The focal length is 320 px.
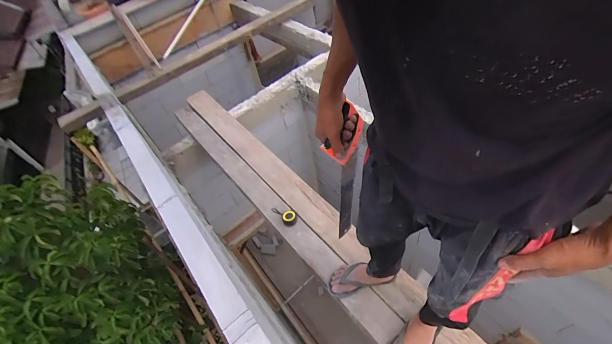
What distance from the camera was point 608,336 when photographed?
1.540m

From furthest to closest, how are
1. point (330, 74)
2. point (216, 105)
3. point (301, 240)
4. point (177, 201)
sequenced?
1. point (216, 105)
2. point (301, 240)
3. point (177, 201)
4. point (330, 74)

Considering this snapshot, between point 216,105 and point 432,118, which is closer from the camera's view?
point 432,118

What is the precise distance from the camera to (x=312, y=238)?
1.483m

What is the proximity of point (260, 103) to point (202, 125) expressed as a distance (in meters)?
0.492

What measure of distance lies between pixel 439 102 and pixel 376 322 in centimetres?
111.8

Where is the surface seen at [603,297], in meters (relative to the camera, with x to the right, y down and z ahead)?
(1.339, 0.564, 1.436)

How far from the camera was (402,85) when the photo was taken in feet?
0.933

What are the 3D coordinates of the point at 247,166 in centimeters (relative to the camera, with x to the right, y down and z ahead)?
(-34.0, -3.3, 184.2)

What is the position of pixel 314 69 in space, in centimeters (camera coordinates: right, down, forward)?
(6.7, -81.8, 253.3)

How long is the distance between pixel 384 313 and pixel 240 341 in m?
0.679

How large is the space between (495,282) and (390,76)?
0.451 metres

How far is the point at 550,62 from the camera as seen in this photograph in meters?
0.198

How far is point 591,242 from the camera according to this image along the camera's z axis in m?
0.412

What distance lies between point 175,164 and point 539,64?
2206 mm

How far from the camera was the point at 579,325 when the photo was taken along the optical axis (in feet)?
5.390

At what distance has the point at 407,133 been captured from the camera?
343mm

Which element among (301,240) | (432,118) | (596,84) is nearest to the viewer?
(596,84)

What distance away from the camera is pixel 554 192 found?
0.354 metres

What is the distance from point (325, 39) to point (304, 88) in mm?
586

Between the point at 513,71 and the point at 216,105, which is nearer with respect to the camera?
the point at 513,71

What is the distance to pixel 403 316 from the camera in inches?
46.93
